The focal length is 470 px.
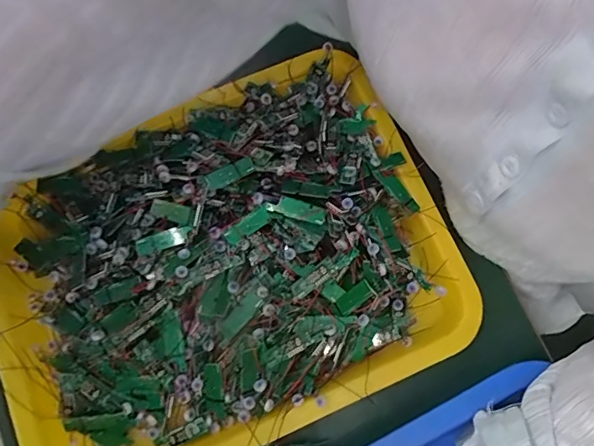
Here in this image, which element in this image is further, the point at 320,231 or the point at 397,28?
the point at 320,231

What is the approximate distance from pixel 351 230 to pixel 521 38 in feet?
0.567

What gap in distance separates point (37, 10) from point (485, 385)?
13.48 inches

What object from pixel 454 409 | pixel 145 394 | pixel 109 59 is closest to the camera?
pixel 109 59

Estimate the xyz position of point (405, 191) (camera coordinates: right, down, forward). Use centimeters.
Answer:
(8.4, -2.4, 35.6)

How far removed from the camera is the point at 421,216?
13.75 inches

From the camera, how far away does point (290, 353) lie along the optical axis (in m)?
0.324

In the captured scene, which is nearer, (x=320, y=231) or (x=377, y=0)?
(x=377, y=0)

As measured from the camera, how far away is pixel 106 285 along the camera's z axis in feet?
1.170

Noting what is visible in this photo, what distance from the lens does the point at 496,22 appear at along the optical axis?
0.204 metres

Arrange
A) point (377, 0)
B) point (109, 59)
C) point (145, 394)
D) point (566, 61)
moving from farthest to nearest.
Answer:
1. point (145, 394)
2. point (109, 59)
3. point (377, 0)
4. point (566, 61)

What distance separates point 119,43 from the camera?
26.3 cm

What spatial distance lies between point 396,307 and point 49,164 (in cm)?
25.3

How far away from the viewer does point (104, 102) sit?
0.289 m

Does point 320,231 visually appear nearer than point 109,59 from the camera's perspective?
No

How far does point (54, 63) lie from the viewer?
0.260 meters

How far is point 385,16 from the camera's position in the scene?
0.799 feet

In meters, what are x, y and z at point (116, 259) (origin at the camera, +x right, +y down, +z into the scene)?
(-0.126, 0.026, 0.347)

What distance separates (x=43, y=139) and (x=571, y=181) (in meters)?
0.287

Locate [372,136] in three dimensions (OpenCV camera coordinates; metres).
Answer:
(0.060, -0.069, 0.371)

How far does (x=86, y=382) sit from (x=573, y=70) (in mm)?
355

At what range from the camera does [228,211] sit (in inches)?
13.94

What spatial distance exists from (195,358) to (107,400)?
0.068 meters
